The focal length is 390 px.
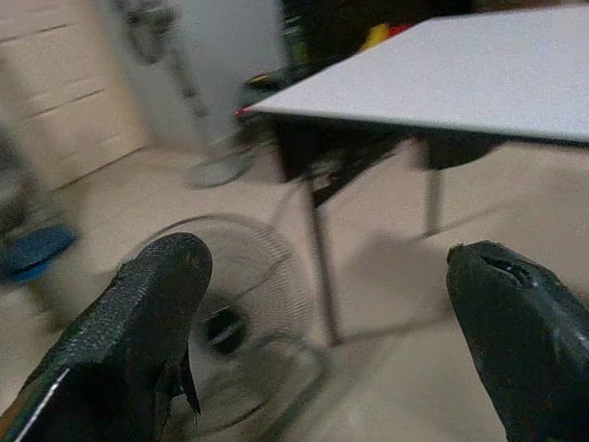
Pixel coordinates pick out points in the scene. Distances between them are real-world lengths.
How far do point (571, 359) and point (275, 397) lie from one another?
0.93 m

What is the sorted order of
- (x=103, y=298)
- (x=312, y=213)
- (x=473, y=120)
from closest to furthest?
(x=103, y=298) → (x=473, y=120) → (x=312, y=213)

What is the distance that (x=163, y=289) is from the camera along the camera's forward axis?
0.07 m

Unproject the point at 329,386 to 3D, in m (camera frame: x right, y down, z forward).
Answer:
(0.081, 0.382, 0.897)

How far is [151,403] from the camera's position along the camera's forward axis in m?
0.07

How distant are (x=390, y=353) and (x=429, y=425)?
17.6 cm

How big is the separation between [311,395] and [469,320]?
88.2cm

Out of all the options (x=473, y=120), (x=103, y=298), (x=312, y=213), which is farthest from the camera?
(x=312, y=213)

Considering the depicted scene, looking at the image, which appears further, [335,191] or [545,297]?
[335,191]

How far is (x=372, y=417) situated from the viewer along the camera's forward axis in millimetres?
828

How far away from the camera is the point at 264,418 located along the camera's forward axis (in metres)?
0.87

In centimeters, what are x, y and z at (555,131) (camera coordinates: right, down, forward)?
(27.4, -9.4, 40.8)

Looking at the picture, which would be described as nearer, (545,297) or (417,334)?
(545,297)

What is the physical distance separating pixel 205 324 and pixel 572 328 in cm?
71.6

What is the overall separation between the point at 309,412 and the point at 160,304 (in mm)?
888

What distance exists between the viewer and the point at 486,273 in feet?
0.26

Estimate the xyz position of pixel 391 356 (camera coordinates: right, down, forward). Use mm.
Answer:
(231, 320, 923)

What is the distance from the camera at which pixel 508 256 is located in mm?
80

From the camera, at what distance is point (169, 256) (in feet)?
0.26

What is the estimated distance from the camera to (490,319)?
0.08 m

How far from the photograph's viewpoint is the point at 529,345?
0.07m

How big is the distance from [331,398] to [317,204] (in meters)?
0.45
